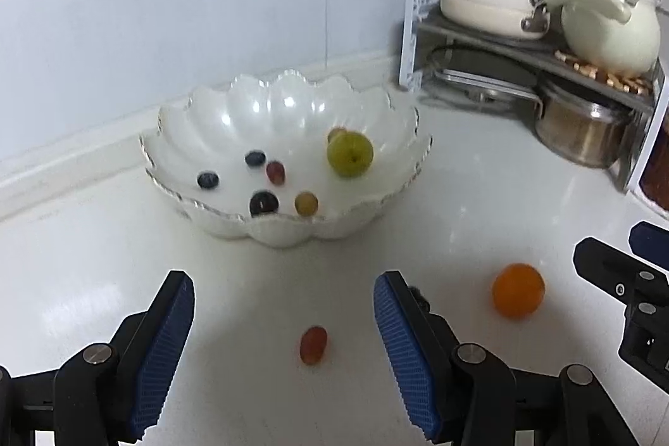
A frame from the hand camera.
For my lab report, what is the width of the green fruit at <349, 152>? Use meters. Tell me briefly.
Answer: Measured across, the green fruit at <349, 152> comes to 0.05 m.
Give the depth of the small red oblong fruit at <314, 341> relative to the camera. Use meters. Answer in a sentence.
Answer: The camera is separated from the small red oblong fruit at <314, 341> by 0.25 m.
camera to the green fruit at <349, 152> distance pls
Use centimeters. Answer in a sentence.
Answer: Along the camera's viewing axis, the green fruit at <349, 152> is 39 cm out.
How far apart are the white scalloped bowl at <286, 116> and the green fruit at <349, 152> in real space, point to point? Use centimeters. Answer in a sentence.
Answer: Between the white scalloped bowl at <286, 116> and the green fruit at <349, 152>, the distance is 13 cm.
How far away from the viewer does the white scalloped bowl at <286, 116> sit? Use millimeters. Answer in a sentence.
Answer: Measured from the camera, the white scalloped bowl at <286, 116> is 488 mm away.
